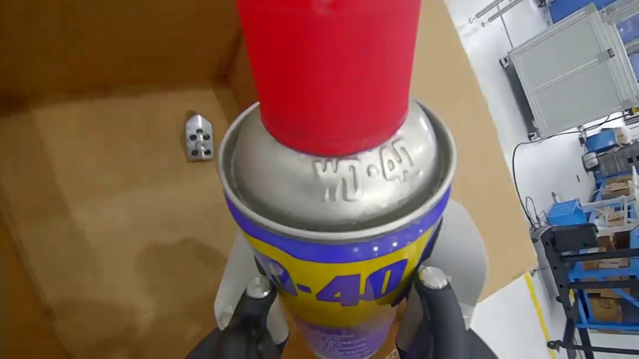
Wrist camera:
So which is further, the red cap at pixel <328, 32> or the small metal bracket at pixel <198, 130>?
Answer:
The small metal bracket.
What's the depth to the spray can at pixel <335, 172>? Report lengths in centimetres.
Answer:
Approx. 6.0 cm.
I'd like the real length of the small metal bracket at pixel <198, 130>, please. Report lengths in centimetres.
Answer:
Approx. 4.4 cm.
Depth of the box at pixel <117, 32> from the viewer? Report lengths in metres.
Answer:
Approx. 0.187 m.
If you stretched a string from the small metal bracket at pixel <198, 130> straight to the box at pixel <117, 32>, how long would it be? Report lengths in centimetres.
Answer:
Approx. 9.3 cm.
